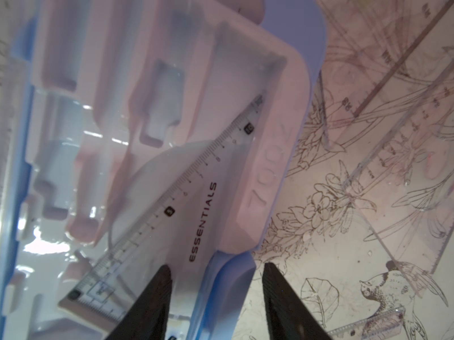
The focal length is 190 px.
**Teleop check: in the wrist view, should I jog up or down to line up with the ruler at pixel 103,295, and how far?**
1.2 centimeters down

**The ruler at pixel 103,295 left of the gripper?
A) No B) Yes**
B

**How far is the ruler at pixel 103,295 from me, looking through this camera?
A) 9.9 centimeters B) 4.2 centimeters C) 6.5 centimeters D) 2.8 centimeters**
A

